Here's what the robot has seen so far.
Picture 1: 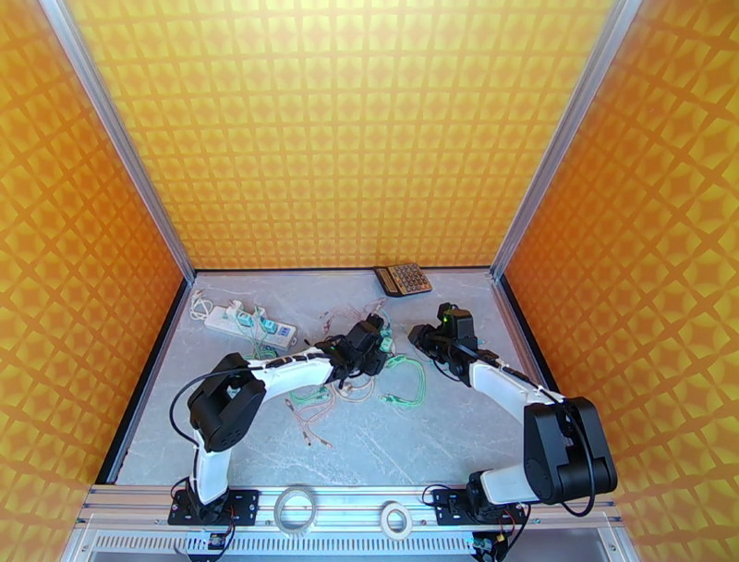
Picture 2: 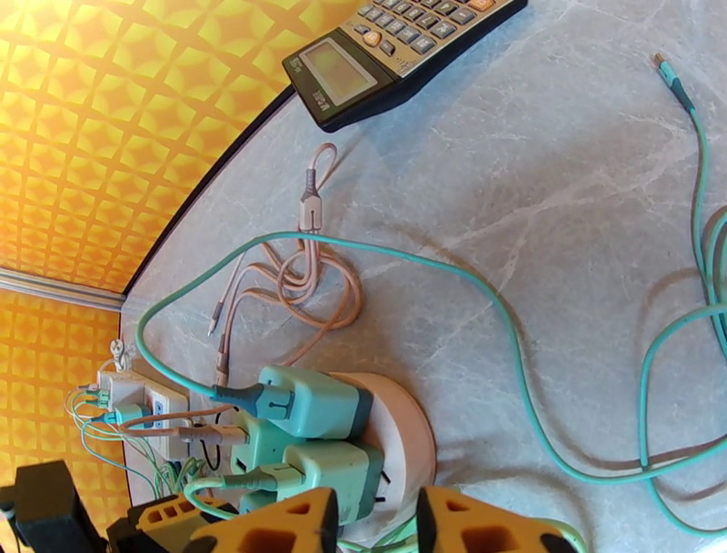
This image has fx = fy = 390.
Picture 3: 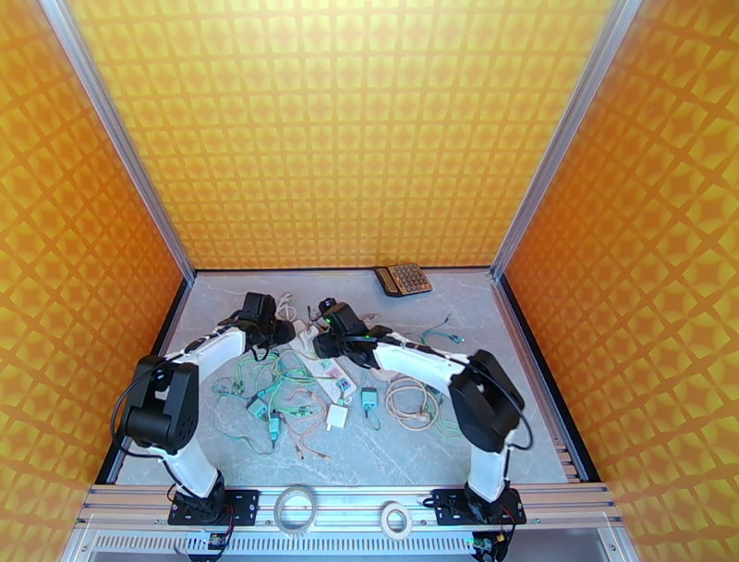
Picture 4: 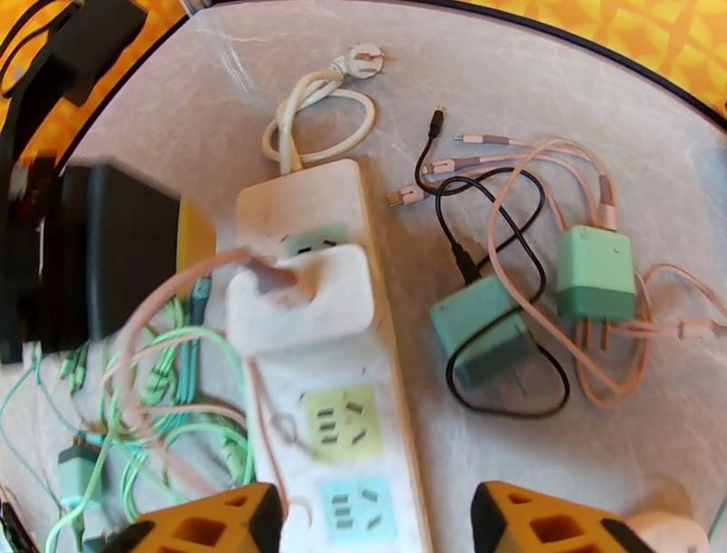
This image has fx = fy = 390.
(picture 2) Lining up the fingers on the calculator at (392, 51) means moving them 1.0 cm right and 13.6 cm up.
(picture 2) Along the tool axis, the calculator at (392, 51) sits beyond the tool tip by 23.1 cm.
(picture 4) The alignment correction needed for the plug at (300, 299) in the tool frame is 2.7 cm left and 2.6 cm up.
